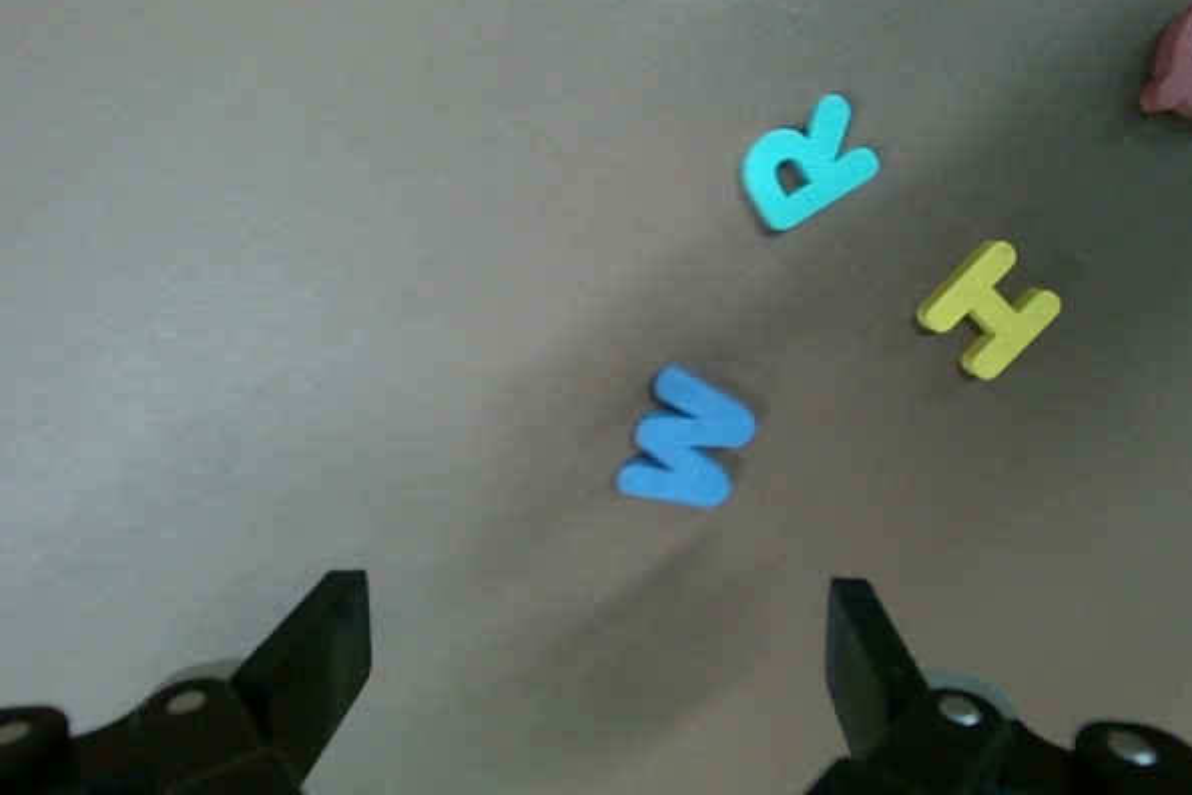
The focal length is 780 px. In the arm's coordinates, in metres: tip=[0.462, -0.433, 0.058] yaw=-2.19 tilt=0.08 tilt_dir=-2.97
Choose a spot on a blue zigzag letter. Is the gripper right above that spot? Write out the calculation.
Blue zigzag letter: at (675, 472)
Spot straight below the gripper: (600, 501)
Error right in the image ≈ 0.022 m
Error up in the image ≈ 0.011 m
Image right, in the arm's axes = (cos(yaw), sin(yaw)) = (cos(-2.19), sin(-2.19)) = (-0.580, -0.814)
Image up, in the arm's axes = (-sin(yaw), cos(yaw)) = (0.814, -0.580)
Move = error right × image right + error up × image up = 0.022 × (-0.580, -0.814) + 0.011 × (0.814, -0.580) = (-0.004, -0.024) m
Target = tip + move = (0.462, -0.433) + (-0.004, -0.024) = (0.458, -0.457) m
Length of the move = √((-0.004)² + (-0.024)²) = 0.024 m
Lined up (within 0.02 m)? 0.024 ≥ 0.02, so no
